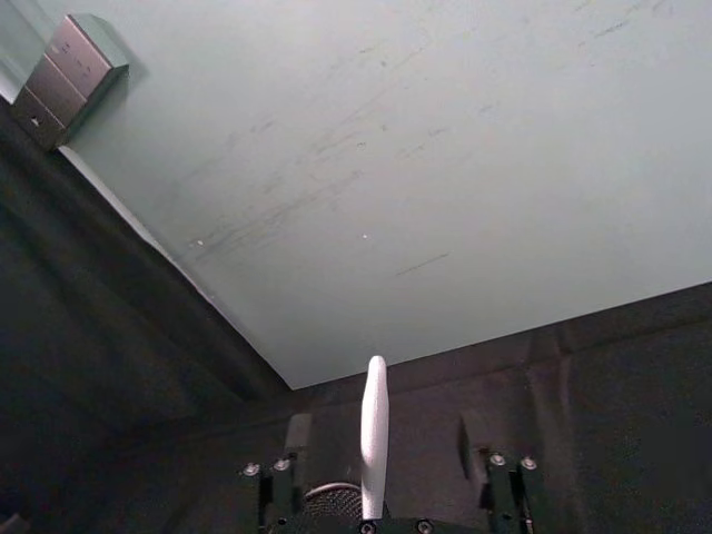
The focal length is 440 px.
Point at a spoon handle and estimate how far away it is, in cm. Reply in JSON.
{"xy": [375, 427], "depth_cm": 16.1}
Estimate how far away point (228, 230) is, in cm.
84.6
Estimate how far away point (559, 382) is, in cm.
32.9
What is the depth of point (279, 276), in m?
0.872
